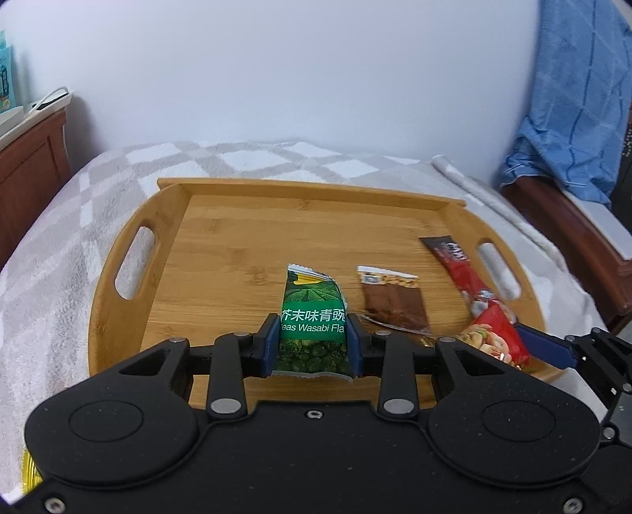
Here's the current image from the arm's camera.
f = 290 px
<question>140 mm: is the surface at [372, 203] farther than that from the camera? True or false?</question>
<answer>True.</answer>
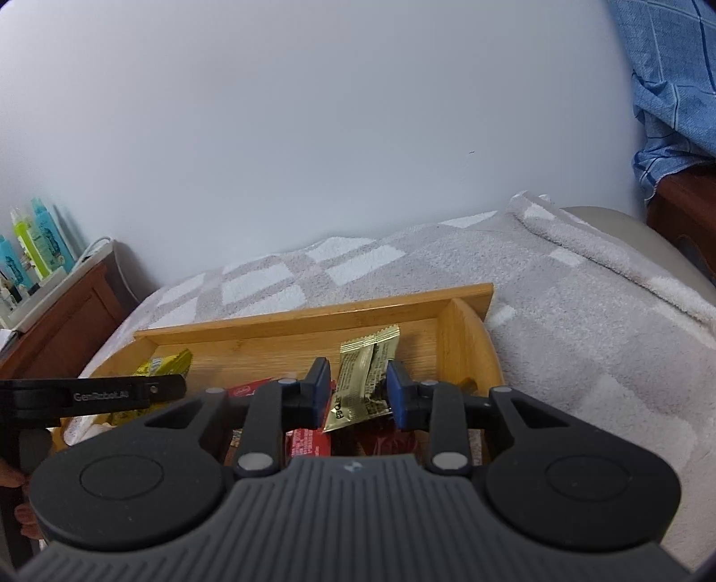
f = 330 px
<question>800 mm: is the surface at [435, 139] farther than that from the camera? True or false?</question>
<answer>False.</answer>
